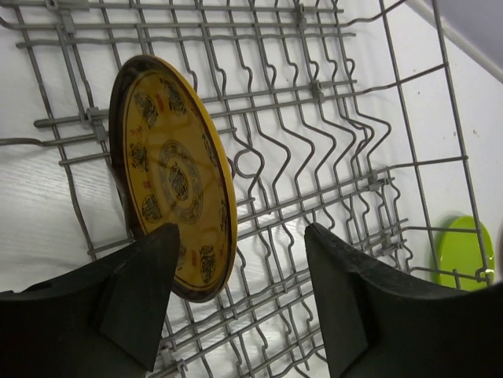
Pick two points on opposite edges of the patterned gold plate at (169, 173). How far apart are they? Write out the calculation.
Actual size ≈ 14.2 cm
Edges: (135, 56), (210, 299)
Size in pixels = √((210 − 135)² + (299 − 56)²) = 254 px
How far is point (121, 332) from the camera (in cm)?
8.5
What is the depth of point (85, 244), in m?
0.23
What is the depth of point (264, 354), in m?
0.30
